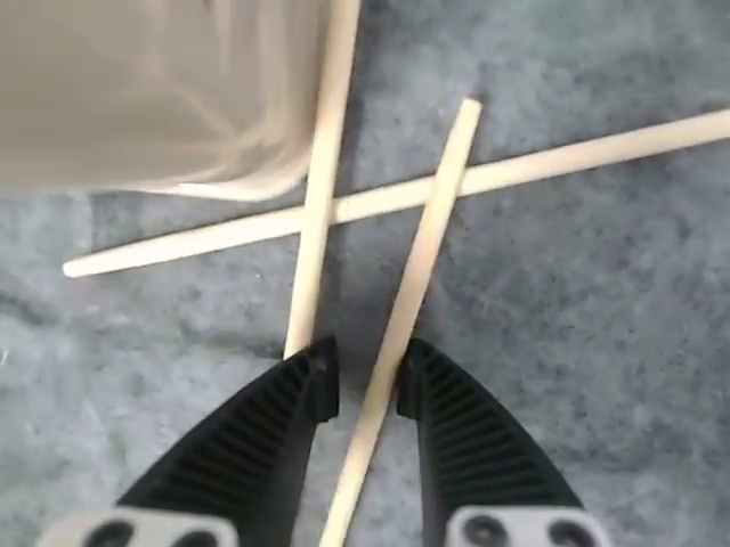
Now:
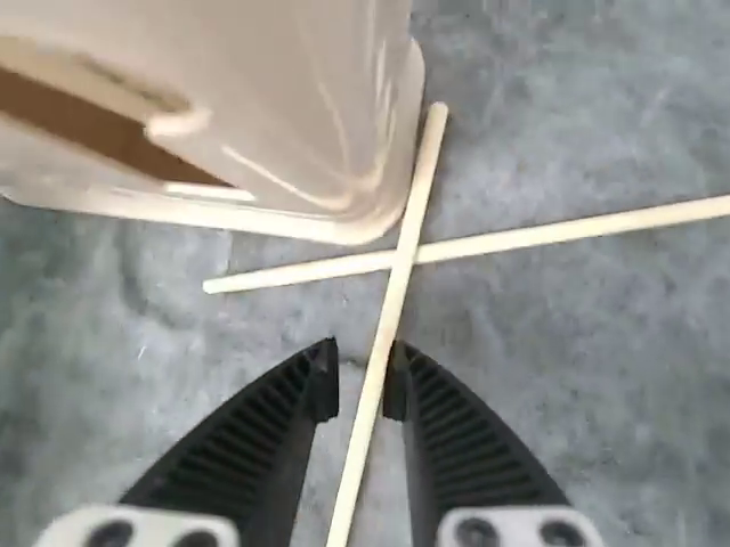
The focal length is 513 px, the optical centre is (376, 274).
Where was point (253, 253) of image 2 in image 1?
[125, 220]
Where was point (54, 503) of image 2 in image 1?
out of view
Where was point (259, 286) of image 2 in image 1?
[139, 264]
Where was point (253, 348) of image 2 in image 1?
[143, 344]
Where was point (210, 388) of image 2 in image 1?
[96, 398]
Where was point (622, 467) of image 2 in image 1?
[615, 457]
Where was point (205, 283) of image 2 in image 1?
[67, 264]
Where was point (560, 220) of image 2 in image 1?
[539, 148]
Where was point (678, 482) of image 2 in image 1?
[682, 470]
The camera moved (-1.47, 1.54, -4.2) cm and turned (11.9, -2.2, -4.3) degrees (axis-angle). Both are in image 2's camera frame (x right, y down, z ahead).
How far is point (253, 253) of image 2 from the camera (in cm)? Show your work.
Match in image 1: (125, 220)
Lens distortion: small
Corrected for the turn = (125, 220) rotated by (-11.9, 2.2, 4.3) degrees = (151, 309)
Parallax in x = 151 - 253 = -102 px
Pixels from centre = 151 - 376 = -225 px
Depth = (focal length * move right - pixels from centre * move ahead) / parallax = (513 * (-1.47) - (-225) * (-4.2)) / (-102) = (-754.11 - 945) / (-102) = -1699.11 / (-102) = 16.7 cm
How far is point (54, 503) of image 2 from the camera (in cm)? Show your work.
Match in image 1: out of view, so can't triangulate
Depth by eye ~ 16.9 cm
